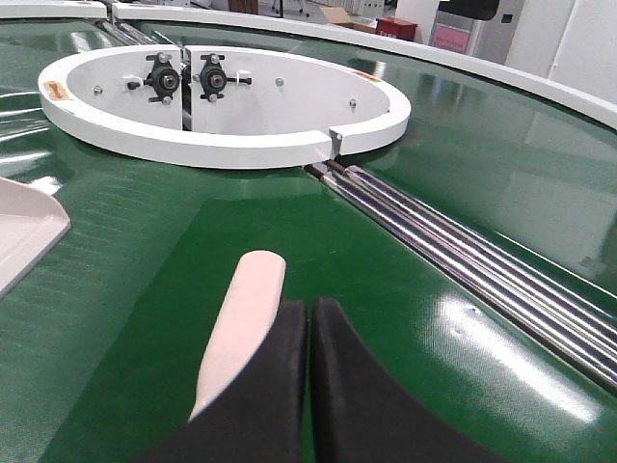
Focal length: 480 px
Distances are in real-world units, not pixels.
Straight-line distance, the spot at [40, 285] to the spot at [183, 237]: thirteen centimetres.
The distance between the lens and the spot at [482, 160] is eighty centimetres.
The distance between the camera and the spot at [368, 217] comes out to fifty-eight centimetres.
Comparing the spot at [87, 292] with the spot at [178, 374], the object at greater depth is the spot at [87, 292].
Taking depth into account, the spot at [368, 217] and the spot at [178, 374] are thirty-one centimetres apart.
The segment joining the spot at [482, 160] and the spot at [191, 326] has a length of sixty centimetres.
The camera sees the spot at [40, 285] at a depth of forty-one centimetres.
In camera coordinates, the spot at [191, 326] has a depth of thirty-eight centimetres.
